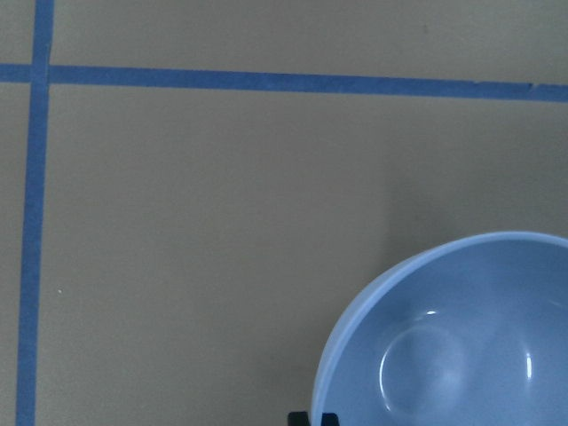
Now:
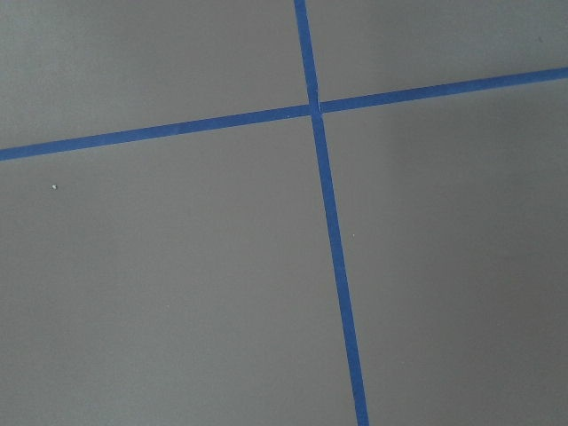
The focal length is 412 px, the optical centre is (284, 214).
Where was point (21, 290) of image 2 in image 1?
out of view
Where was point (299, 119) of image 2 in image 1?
[14, 84]
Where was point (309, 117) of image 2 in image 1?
[27, 85]
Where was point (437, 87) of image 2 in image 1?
[246, 74]
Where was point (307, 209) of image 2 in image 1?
out of view
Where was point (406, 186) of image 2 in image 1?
[167, 224]
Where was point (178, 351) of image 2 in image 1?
out of view
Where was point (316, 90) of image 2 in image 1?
[47, 45]
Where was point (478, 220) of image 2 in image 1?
[272, 297]
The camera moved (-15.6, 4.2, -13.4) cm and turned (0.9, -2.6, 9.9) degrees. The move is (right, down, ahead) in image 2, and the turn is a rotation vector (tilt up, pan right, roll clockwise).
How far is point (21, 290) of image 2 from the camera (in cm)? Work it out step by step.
Same point in image 1: out of view, so can't triangulate
Depth ≈ 35.9 cm
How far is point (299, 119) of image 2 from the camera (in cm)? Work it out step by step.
Same point in image 1: (14, 84)
Lens distortion: small
With the camera's turn undone = (14, 84) rotated by (-0.9, 2.6, -9.9) degrees = (24, 140)
Parallax in x = 24 - 299 = -275 px
Pixels from centre = 24 - 284 = -260 px
Depth = (focal length · move right - pixels from centre · move ahead) / parallax = (412 · (-15.6) - (-260) · (-13.4)) / (-275) = (-6427.2 - 3484) / (-275) = -9911.2 / (-275) = 36.0 cm
